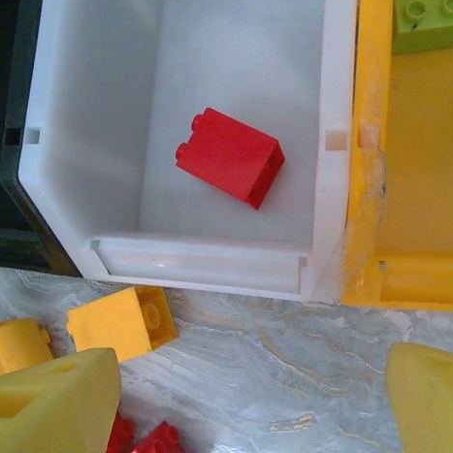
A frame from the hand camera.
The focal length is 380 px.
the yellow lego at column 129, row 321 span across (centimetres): 3.1
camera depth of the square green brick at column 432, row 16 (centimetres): 17.2
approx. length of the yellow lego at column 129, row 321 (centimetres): 4.8
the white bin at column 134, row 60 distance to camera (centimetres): 19.7
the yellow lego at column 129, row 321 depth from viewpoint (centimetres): 17.8
